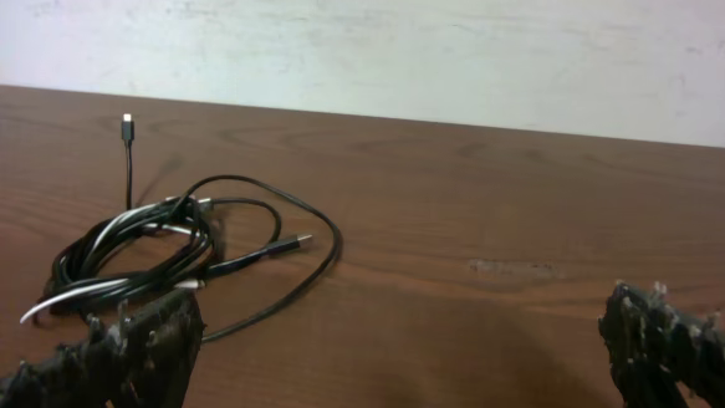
my fingertips and the faint scuff at (510, 266): how far apart (centimeters)? Round it.
Answer:
28 cm
